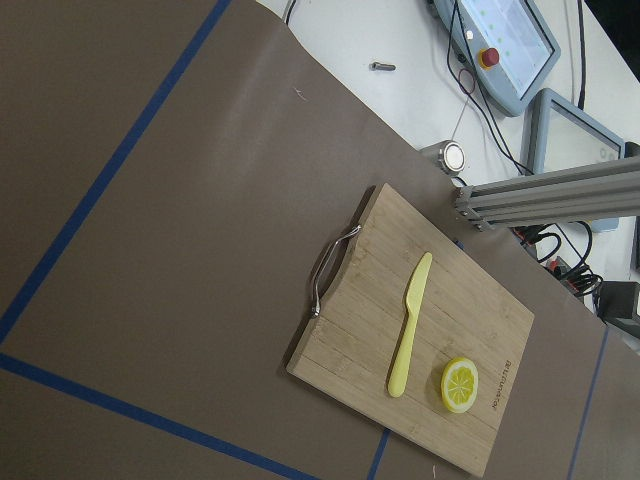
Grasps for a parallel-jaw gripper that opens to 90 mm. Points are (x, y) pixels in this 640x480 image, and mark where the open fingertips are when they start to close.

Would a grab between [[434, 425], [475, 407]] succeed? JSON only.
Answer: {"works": false, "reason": "slips"}

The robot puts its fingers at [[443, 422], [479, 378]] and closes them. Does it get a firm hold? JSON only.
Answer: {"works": false, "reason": "slips"}

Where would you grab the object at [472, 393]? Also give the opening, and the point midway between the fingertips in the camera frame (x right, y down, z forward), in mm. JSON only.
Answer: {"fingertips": [[444, 419], [458, 347]], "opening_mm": 87, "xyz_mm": [162, 173, 573]}

